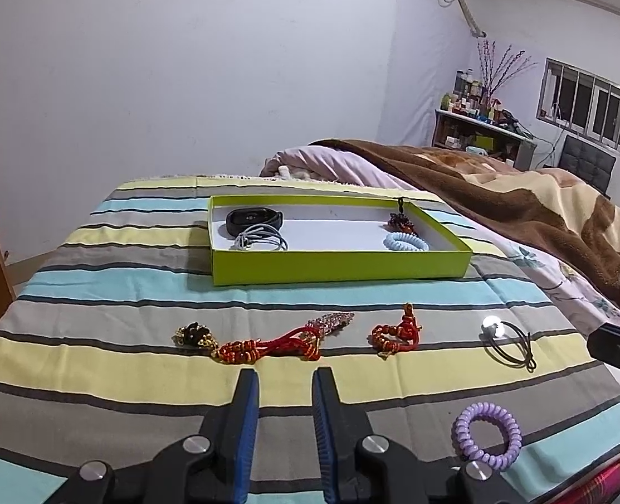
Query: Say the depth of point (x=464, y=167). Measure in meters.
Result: 1.066 meters.
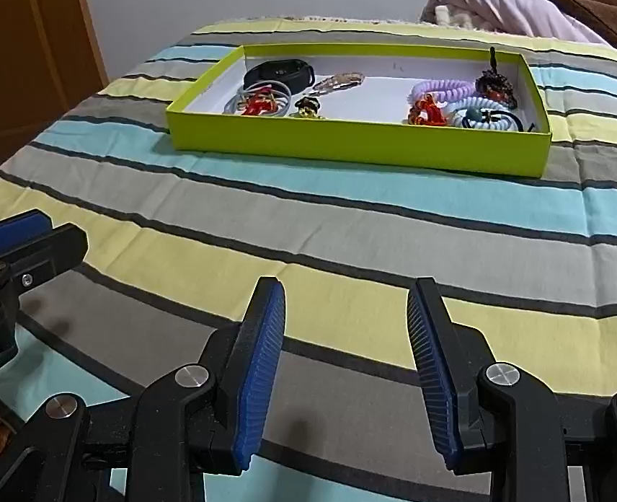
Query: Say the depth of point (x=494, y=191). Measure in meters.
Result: 0.260 meters.
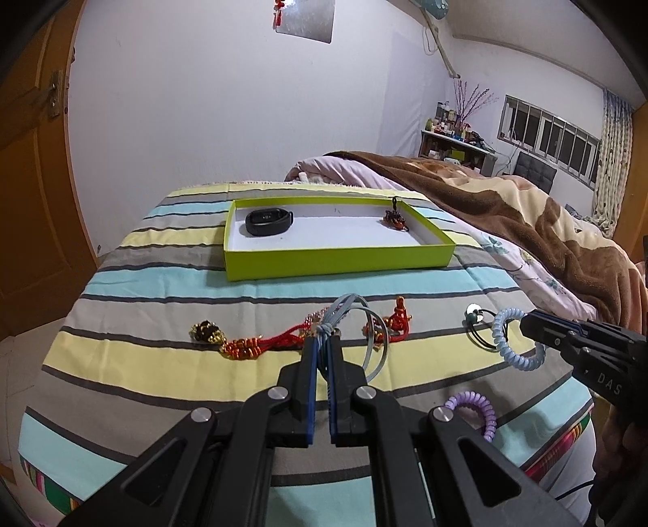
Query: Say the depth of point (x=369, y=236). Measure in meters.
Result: 0.343 meters.
